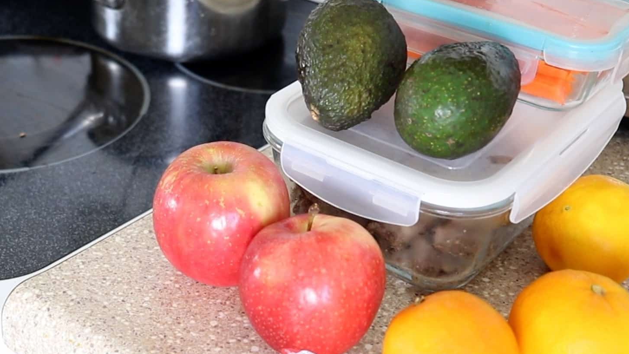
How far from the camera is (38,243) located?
663 millimetres

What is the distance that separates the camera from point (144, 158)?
32.7 inches

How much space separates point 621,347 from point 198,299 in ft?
0.98

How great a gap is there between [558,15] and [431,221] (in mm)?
225

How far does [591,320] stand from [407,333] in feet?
0.38

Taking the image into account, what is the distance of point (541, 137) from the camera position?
22.5 inches

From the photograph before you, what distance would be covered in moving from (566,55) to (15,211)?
0.53 metres

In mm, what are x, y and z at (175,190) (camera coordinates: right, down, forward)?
(-100, 10, 523)

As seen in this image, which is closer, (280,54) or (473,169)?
(473,169)

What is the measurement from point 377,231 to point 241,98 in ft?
1.49

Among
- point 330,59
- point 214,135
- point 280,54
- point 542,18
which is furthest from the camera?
point 280,54

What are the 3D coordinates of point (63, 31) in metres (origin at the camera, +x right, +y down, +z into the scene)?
(-0.38, -0.22, 1.12)

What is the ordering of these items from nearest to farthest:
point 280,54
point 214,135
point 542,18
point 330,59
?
1. point 330,59
2. point 542,18
3. point 214,135
4. point 280,54

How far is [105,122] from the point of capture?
902 millimetres

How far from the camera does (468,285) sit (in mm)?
586

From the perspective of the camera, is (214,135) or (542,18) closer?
(542,18)

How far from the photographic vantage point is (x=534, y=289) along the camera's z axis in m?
0.49

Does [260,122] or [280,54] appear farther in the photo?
[280,54]

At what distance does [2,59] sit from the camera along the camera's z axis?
104cm

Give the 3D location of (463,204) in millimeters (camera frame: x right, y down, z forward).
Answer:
(102, 19, 502)

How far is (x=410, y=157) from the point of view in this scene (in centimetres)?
55

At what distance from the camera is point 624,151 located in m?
0.79

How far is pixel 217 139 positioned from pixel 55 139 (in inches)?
7.5
